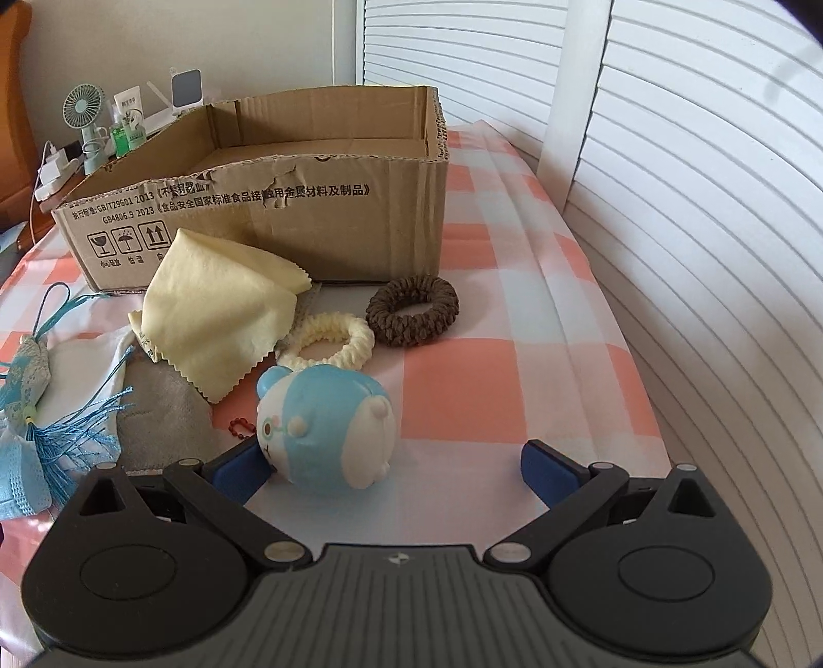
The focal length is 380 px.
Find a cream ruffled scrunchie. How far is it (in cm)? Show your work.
Position in the image: (335, 328)
Edges: (288, 342), (374, 341)
Size in pixels = √((374 - 288)² + (342 - 341)²) = 86 px
True size ≈ 4.0 cm
Depth = focal length × true size / size in pixels = 380 × 4.0 / 86 = 17.7 cm
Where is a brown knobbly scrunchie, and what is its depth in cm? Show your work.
Position in the image: (392, 330)
Edges: (366, 319), (458, 303)
Size in pixels = √((458 - 366)² + (319 - 303)²) = 93 px
True size ≈ 4.7 cm
Depth = focal length × true size / size in pixels = 380 × 4.7 / 93 = 19.2 cm
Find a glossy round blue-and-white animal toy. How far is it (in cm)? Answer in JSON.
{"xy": [327, 427], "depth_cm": 10.5}
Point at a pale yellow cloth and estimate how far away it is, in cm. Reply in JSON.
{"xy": [218, 304], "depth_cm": 15.7}
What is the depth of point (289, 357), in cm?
16.9
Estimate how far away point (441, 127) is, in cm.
20.2
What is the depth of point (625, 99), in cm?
22.6
